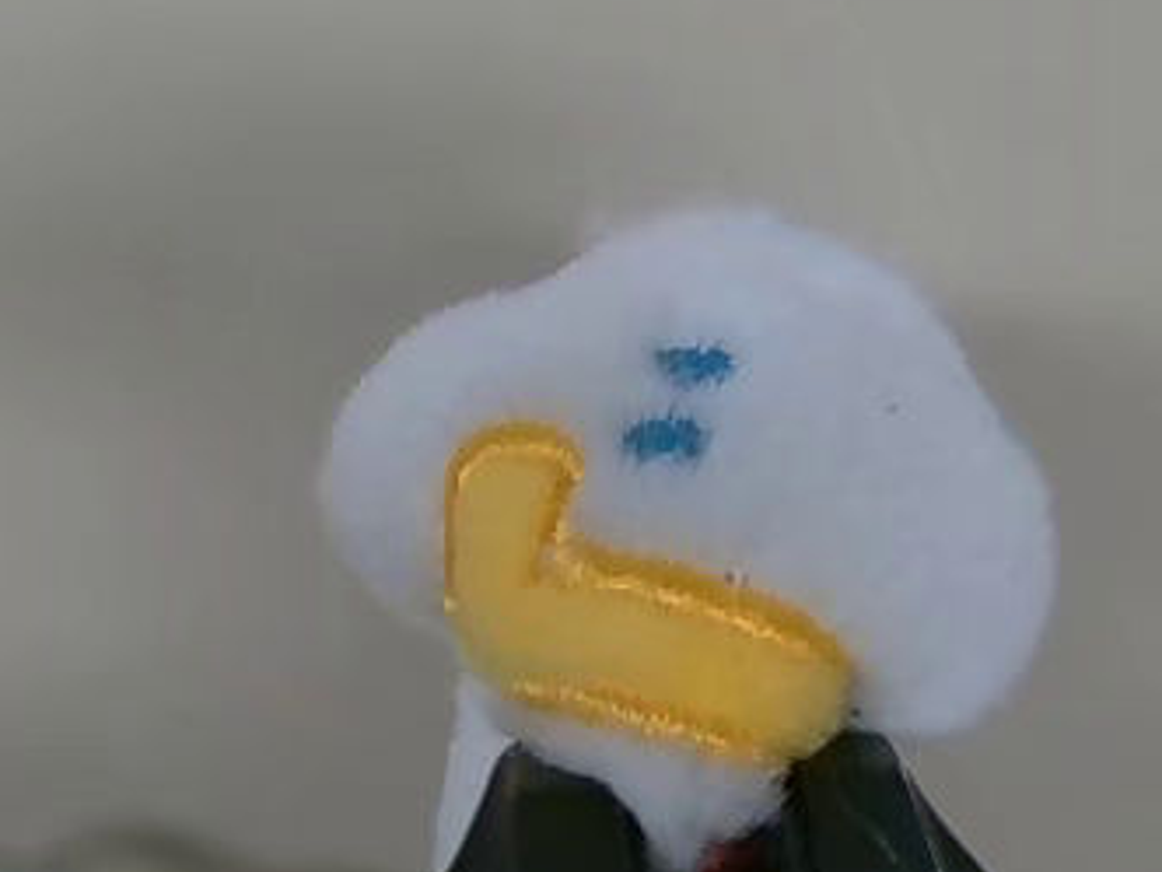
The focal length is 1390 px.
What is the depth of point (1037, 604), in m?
0.090
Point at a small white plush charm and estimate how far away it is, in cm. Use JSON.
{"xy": [701, 492], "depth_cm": 8.2}
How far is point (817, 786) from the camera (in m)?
0.076
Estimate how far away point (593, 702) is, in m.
0.079
